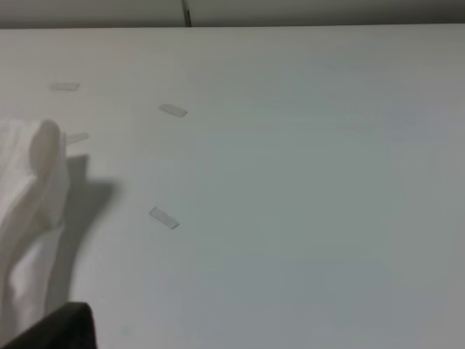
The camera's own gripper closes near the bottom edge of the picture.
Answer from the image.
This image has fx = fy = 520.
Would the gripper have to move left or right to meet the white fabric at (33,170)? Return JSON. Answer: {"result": "left"}
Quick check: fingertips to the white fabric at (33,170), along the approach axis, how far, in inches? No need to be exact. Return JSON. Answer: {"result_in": 12}
